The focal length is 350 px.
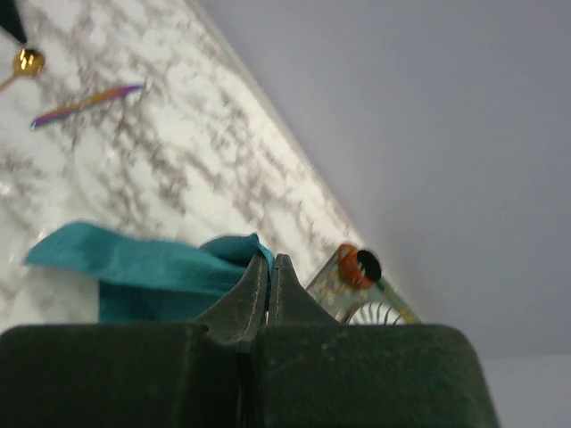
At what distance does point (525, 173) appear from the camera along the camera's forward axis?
548 mm

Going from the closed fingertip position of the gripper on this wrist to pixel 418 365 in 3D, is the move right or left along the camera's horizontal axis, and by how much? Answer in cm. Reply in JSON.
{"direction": "right", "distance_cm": 1.8}

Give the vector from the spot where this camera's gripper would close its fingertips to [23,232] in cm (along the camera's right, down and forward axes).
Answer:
(-36.0, 0.3, 33.1)

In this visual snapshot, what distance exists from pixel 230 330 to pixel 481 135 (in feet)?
2.010

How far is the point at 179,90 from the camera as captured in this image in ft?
2.343

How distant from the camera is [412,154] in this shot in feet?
2.169

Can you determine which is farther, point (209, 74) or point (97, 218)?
point (209, 74)

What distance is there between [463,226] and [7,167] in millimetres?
757

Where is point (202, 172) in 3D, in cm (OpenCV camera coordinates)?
(-16.2, -8.2, 66.7)

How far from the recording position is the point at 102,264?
0.470m

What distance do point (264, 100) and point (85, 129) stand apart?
40.2 cm

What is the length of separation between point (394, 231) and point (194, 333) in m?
0.766

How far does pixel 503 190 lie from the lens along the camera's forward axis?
580 mm

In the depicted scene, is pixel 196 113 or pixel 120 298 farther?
pixel 196 113

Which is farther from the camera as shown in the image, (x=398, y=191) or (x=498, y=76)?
(x=398, y=191)

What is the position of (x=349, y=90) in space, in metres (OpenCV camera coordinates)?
(0.121, -0.248, 0.691)

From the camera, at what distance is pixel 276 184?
0.750 m

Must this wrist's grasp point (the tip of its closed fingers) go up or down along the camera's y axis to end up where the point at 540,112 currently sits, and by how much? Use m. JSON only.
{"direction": "up", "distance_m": 0.169}

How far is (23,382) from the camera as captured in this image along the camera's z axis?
31 millimetres

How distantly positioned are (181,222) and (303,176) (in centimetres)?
31.2

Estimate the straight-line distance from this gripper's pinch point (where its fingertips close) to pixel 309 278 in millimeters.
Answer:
562

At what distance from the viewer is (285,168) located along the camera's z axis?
0.781 m

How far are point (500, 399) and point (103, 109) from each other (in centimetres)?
88.2

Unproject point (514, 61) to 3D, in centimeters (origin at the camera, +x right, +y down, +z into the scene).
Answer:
(32.5, -22.1, 49.7)

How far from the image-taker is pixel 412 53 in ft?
1.914

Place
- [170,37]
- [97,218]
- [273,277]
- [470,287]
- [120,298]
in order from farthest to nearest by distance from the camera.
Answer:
[170,37] → [470,287] → [97,218] → [120,298] → [273,277]

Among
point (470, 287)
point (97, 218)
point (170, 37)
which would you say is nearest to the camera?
point (97, 218)
